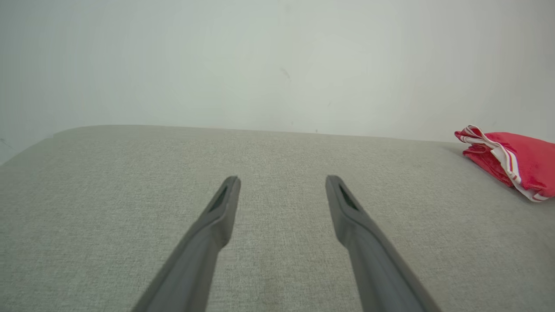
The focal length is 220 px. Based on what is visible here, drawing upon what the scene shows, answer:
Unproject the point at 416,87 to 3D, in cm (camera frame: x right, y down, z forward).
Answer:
(47.0, -23.2, 72.7)

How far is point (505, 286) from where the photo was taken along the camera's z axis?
0.190m

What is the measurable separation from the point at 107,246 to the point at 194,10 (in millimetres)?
551

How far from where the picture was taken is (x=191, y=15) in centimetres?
52.2

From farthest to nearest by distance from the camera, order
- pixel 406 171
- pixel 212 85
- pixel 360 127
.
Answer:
pixel 360 127
pixel 212 85
pixel 406 171

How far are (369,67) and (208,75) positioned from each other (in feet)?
1.587

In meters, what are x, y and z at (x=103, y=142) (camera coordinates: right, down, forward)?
(-0.281, -0.021, 0.341)

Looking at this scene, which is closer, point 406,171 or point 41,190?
point 41,190

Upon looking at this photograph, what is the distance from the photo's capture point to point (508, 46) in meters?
0.705

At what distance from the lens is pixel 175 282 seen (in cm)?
5.9

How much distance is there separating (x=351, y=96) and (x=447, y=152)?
352 mm

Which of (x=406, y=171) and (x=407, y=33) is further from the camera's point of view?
(x=407, y=33)

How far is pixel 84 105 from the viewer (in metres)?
0.607

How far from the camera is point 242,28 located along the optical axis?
55.4 cm

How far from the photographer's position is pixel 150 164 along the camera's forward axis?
0.962ft

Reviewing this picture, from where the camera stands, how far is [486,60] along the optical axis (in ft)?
2.362

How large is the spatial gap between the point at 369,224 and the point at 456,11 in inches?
34.57

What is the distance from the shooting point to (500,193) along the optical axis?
0.313 metres

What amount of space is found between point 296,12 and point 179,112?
436 millimetres

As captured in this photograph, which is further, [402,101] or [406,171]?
[402,101]

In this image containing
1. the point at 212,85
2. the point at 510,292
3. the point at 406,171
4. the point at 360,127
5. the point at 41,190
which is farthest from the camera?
the point at 360,127

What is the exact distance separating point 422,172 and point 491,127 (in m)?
0.845

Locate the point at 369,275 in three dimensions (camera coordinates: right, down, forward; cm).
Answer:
(2.6, 3.4, 6.3)
